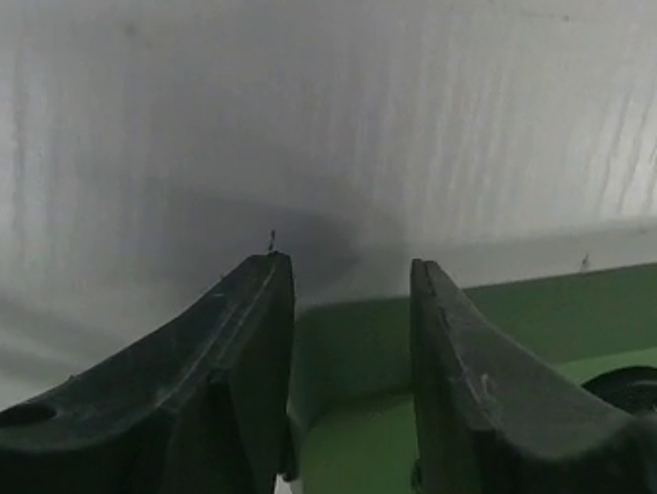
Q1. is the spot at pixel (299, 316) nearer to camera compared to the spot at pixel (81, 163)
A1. Nope

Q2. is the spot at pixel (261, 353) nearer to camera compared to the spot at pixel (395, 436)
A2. Yep

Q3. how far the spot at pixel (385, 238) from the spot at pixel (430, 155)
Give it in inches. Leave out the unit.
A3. 0.8

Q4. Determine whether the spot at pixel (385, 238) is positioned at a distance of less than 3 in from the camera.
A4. Nope

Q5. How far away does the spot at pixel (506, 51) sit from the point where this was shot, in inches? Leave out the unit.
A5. 5.8

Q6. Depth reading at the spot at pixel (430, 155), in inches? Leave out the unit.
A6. 6.2

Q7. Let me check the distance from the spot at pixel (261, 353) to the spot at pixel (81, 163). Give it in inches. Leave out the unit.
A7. 2.2

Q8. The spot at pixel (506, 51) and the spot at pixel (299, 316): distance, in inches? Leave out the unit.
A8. 2.7

